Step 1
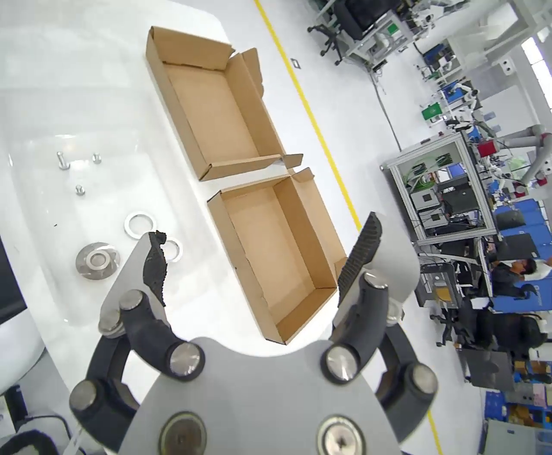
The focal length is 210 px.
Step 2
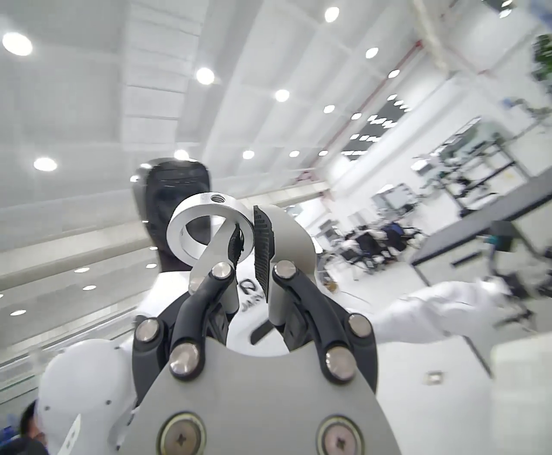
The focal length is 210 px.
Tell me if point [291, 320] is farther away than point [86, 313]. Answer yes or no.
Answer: no
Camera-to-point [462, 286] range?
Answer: 410 millimetres
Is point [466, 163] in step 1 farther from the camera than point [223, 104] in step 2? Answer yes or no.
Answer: no
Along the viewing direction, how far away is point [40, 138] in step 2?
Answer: 2720 millimetres
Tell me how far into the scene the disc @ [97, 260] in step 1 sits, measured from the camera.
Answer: 313 millimetres
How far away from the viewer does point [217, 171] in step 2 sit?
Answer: 5353 millimetres
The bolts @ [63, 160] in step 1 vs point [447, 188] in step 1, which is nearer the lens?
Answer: the bolts @ [63, 160] in step 1
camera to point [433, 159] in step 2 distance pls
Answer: 5314 millimetres
